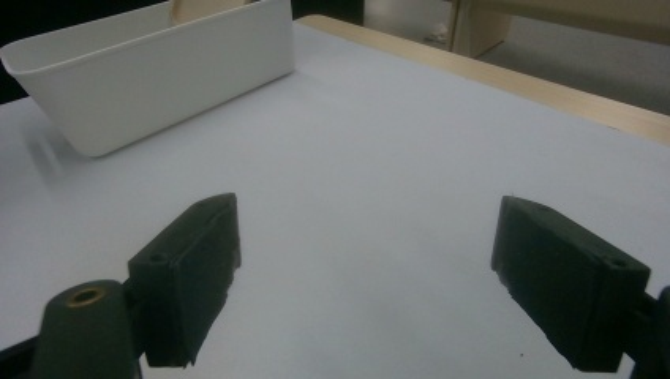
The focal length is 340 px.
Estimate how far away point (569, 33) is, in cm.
211.2
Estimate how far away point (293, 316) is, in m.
0.209
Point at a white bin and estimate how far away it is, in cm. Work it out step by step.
Pixel: (119, 75)
Edge pixels: (38, 103), (291, 37)
Apparent size = √((291 - 38)² + (103 - 37)²) = 261 px
Real size ≈ 25.7 cm
Distance = focal length · real size / apparent size = 340 · 25.7 / 261 = 33.5 cm
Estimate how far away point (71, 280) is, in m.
0.239
